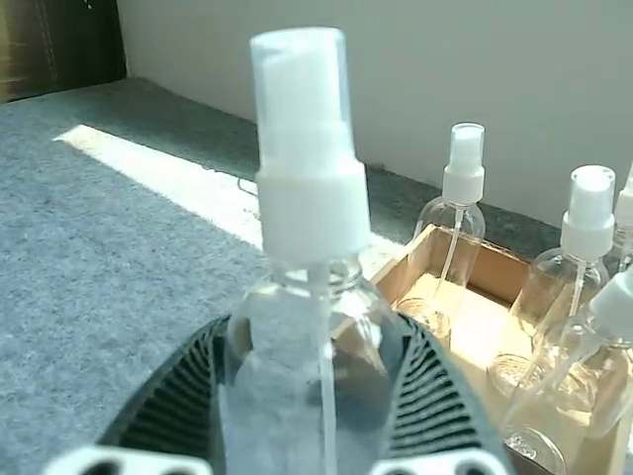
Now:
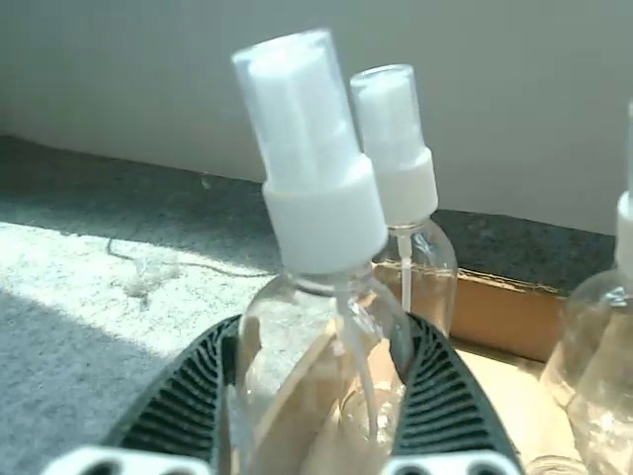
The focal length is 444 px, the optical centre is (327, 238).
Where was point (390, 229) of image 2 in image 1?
[453, 205]
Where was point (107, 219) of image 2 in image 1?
[232, 163]
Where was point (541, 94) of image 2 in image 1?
[570, 133]
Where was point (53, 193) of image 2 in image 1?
[188, 135]
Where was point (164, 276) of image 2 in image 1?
hidden
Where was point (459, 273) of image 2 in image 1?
[482, 242]
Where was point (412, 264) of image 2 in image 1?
[460, 227]
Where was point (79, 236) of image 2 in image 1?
[216, 171]
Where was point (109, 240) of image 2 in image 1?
[238, 179]
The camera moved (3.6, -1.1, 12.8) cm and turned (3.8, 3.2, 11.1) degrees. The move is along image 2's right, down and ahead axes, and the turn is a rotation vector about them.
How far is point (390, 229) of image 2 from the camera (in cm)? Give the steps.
Same point in image 1: (453, 205)
Lens distortion: small
Corrected for the turn = (453, 205) rotated by (-3.8, -3.2, -11.1) degrees = (421, 214)
Shift in x = 421 - 390 = 31 px
Pixels from centre = 421 - 327 = 94 px
Depth = (focal length * move right - pixels from centre * move ahead) / shift = (444 * 3.6 - 94 * 12.8) / 31 = (1598.4 - 1203.2) / 31 = 395.2 / 31 = 12.7 cm
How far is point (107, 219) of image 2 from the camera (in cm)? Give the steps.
Same point in image 1: (232, 163)
Lens distortion: small
Corrected for the turn = (232, 163) rotated by (-3.8, -3.2, -11.1) degrees = (197, 214)
Shift in x = 197 - 107 = 90 px
Pixels from centre = 197 - 327 = -130 px
Depth = (focal length * move right - pixels from centre * move ahead) / shift = (444 * 3.6 - (-130) * 12.8) / 90 = (1598.4 - (-1664)) / 90 = 3262.4 / 90 = 36.2 cm
